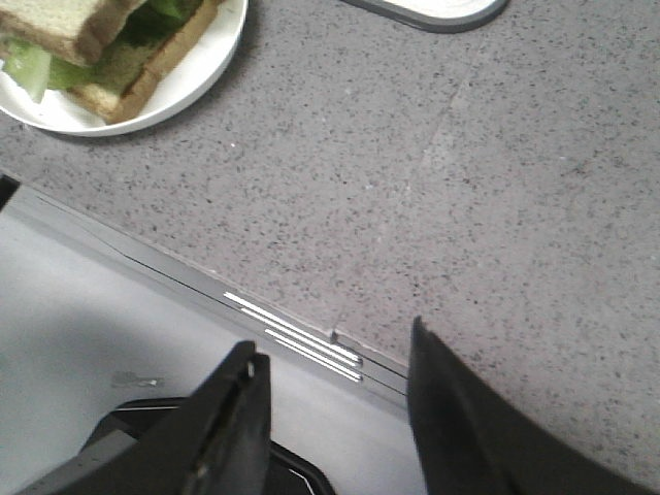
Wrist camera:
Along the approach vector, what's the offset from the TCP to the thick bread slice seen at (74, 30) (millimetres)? ~184 millimetres
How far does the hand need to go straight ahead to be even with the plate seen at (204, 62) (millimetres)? ~248 millimetres
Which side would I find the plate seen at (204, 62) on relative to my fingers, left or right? left
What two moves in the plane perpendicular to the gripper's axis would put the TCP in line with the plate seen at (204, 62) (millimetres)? left by 83 millimetres, then up by 60 millimetres
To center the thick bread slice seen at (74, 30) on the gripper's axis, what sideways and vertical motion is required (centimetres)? left by 13.4 centimetres, then up by 7.7 centimetres
